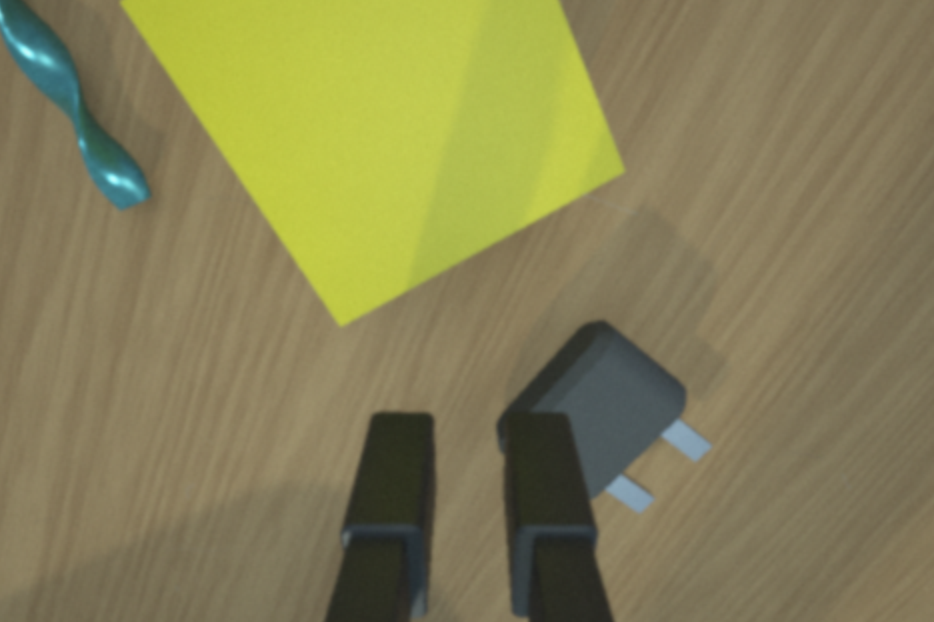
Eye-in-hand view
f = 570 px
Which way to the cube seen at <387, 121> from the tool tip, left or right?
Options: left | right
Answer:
left
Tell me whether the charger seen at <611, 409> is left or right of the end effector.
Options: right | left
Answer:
right
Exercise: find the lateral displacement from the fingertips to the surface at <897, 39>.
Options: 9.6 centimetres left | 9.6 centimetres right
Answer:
9.6 centimetres right
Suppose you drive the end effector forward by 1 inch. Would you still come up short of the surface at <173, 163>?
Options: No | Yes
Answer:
Yes
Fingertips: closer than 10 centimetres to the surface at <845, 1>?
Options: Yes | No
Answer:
No
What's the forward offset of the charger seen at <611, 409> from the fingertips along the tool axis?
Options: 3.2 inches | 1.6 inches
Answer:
1.6 inches
